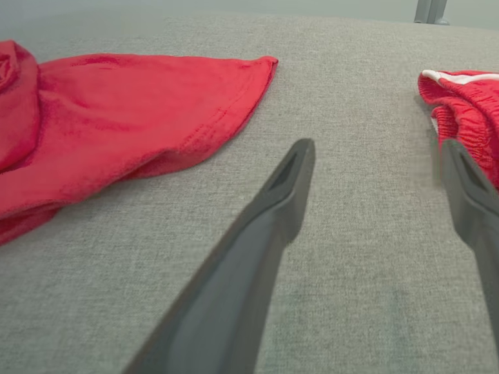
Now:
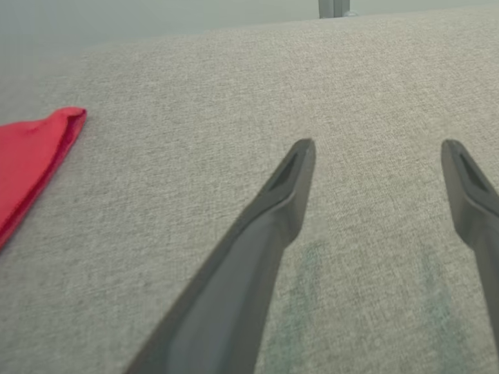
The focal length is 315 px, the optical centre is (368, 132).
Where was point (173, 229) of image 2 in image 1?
[340, 144]
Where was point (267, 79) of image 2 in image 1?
[394, 65]
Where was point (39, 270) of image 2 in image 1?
[264, 148]
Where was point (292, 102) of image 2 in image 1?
[412, 84]
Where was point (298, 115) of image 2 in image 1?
[416, 93]
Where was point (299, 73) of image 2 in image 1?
[416, 65]
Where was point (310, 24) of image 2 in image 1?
[421, 27]
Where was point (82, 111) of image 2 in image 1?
[276, 61]
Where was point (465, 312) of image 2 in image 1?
out of view
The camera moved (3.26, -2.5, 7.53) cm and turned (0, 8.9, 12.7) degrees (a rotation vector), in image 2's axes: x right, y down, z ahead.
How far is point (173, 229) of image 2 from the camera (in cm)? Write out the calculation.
Same point in image 1: (340, 144)
Lens distortion: small
Corrected for the turn = (340, 144) rotated by (0, -8.9, -12.7) degrees = (293, 156)
Disparity in x = 293 − 173 = 120 px
Pixels from centre = 293 − 368 = -75 px
Depth = (focal length × move right − pixels from centre × move ahead) ÷ disparity = (315 × 3.26 − (-75) × 7.53) ÷ 120 = (1026.9 − (-564.75)) ÷ 120 = 1591.65 ÷ 120 = 13.3 cm
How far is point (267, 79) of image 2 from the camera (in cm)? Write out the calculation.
Same point in image 1: (394, 65)
Lens distortion: small
Corrected for the turn = (394, 65) rotated by (0, -8.9, -12.7) degrees = (330, 66)
Disparity in x = 330 − 267 = 63 px
Pixels from centre = 330 − 368 = -38 px
Depth = (focal length × move right − pixels from centre × move ahead) ÷ disparity = (315 × 3.26 − (-38) × 7.53) ÷ 63 = (1026.9 − (-286.14)) ÷ 63 = 1313.04 ÷ 63 = 20.8 cm
